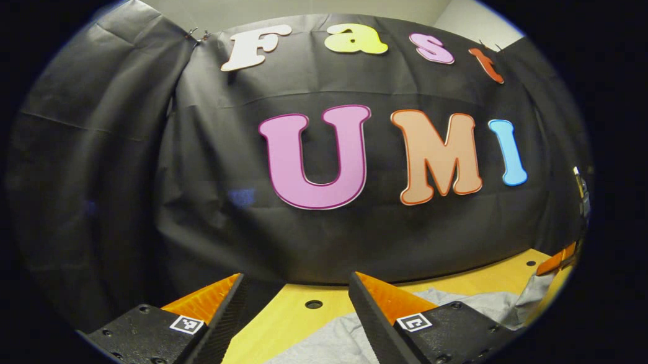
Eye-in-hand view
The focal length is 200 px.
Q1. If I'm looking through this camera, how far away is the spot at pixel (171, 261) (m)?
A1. 0.46m

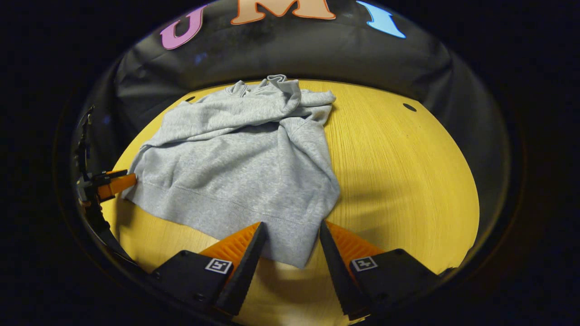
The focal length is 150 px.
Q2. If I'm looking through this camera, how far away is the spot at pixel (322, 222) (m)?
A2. 0.14m

